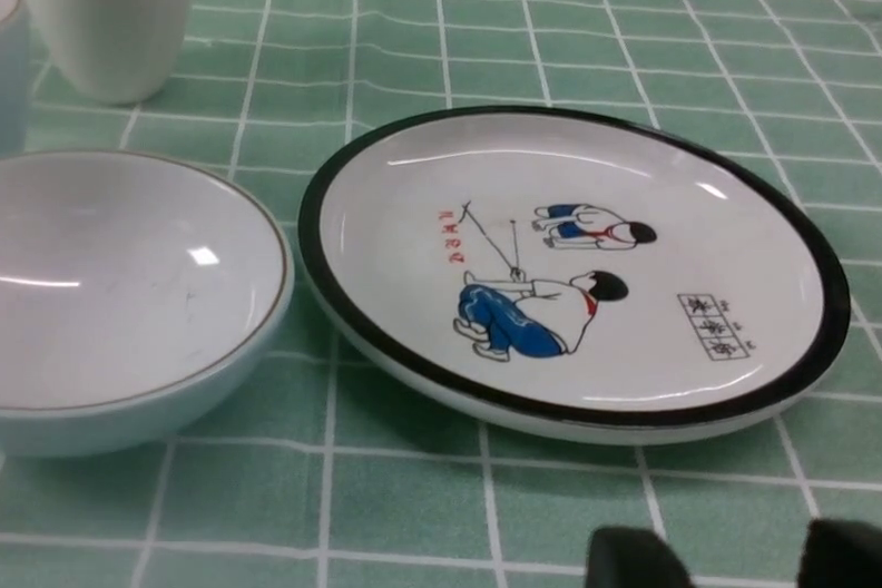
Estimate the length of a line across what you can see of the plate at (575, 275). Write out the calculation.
True span ≈ 19.1 cm
Edge pixels: (299, 226), (848, 323)
Apparent span = √((848 - 299)² + (323 - 226)²) = 558 px
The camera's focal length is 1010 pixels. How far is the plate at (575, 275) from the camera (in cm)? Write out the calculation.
Depth = focal length × true span / apparent span = 1010 × 19.1 / 558 = 34.6 cm
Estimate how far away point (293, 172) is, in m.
0.432
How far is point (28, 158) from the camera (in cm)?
34.3
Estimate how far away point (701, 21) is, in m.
0.582
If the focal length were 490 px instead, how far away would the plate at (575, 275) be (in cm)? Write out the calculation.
Depth = focal length × true span / apparent span = 490 × 19.1 / 558 = 16.8 cm
